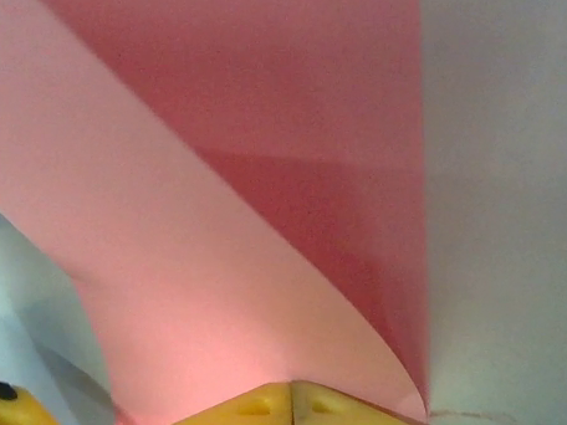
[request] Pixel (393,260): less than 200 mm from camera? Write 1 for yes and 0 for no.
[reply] 1
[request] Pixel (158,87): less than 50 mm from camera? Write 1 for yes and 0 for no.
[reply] 0
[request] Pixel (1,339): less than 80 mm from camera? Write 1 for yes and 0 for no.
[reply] 0
